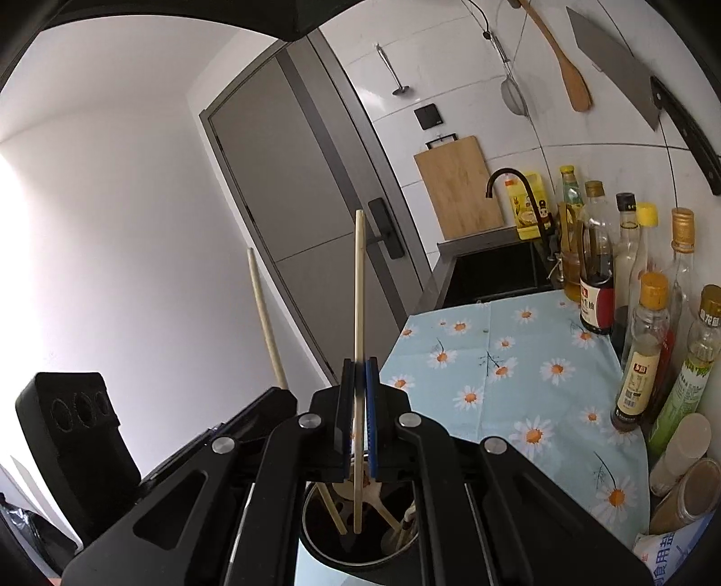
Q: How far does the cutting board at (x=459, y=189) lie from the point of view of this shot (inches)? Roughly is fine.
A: 37 in
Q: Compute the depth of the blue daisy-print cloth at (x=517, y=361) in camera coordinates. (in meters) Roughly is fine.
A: 0.41 m
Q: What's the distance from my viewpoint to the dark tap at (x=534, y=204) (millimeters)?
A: 728 mm
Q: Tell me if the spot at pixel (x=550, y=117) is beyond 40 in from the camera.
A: No
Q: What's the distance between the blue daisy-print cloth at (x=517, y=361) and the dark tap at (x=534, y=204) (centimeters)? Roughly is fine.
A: 60 cm
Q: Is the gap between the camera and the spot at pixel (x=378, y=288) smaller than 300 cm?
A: Yes
